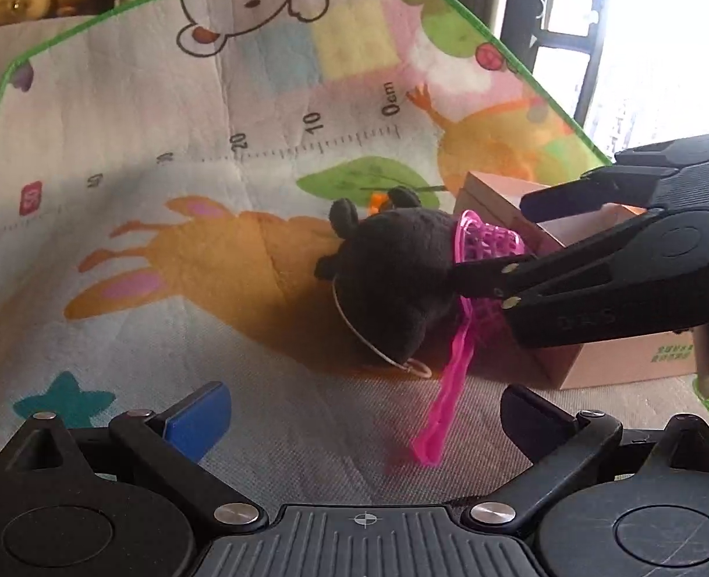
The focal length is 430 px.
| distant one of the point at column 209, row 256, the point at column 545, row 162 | The point at column 545, row 162. |
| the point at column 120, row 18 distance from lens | 46.3 cm. |
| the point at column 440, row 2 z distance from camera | 48.7 cm. |
